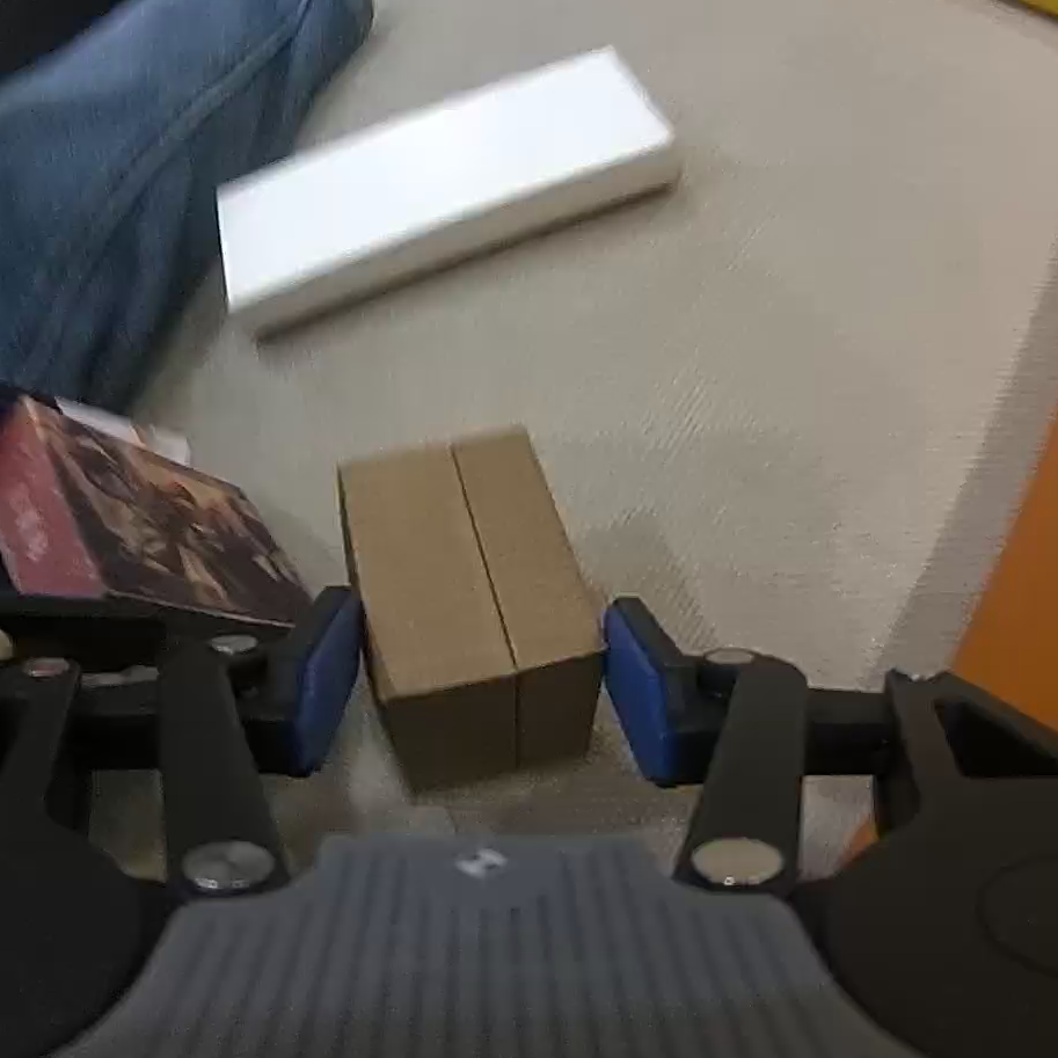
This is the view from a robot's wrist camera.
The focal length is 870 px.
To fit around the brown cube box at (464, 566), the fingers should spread 34 mm.
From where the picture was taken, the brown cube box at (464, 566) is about 136 mm away.
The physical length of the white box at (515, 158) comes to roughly 148 mm.
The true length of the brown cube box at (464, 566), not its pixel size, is 59 mm.
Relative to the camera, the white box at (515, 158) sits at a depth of 266 mm.
